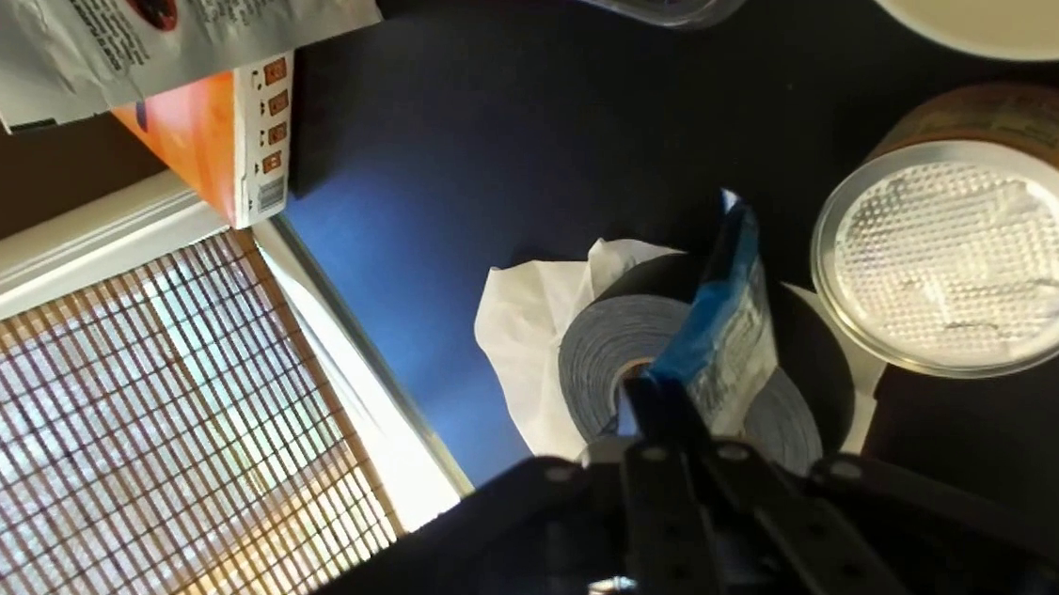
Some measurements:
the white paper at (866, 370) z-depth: 33.6 cm
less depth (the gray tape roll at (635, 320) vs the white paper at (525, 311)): the gray tape roll
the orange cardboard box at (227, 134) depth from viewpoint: 48.3 cm
